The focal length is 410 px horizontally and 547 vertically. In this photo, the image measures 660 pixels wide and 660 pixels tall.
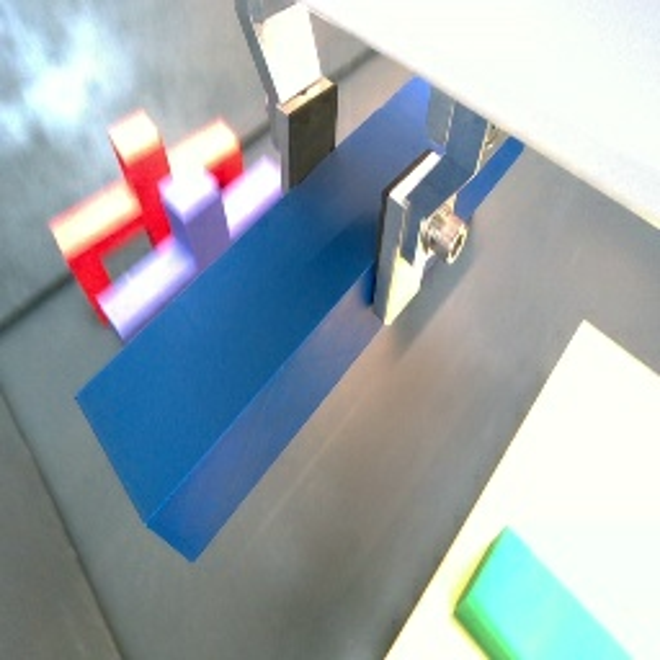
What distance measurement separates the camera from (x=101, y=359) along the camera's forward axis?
1.097 ft

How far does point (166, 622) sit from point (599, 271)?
40.8cm

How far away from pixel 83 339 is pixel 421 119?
307 millimetres

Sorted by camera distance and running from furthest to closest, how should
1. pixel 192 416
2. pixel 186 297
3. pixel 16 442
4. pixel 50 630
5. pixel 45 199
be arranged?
pixel 45 199
pixel 16 442
pixel 50 630
pixel 186 297
pixel 192 416

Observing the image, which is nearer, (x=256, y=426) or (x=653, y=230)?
(x=256, y=426)

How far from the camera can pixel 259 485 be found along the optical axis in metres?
0.284

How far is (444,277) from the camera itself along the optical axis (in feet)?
1.200

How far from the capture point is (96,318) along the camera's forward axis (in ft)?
1.160

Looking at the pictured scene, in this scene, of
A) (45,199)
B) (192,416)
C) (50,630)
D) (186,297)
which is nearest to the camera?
(192,416)

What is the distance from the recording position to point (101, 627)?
23.6 centimetres

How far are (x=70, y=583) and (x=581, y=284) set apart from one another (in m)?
0.429

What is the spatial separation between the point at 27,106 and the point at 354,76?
0.360 metres

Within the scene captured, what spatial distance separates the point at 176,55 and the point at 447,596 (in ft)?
1.431

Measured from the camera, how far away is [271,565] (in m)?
0.260

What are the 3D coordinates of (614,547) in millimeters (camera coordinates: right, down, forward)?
(154, 85, 210)

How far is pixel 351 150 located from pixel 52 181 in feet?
1.060

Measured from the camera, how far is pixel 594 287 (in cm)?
35.7

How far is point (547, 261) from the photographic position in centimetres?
37.1

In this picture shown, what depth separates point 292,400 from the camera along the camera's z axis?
0.148m

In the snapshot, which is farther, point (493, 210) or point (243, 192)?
point (493, 210)

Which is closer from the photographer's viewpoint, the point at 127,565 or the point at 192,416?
the point at 192,416

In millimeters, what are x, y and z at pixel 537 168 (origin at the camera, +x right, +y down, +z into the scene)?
(232, -132, 431)

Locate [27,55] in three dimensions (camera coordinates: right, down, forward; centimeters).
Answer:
(-26.1, -18.4, 35.4)
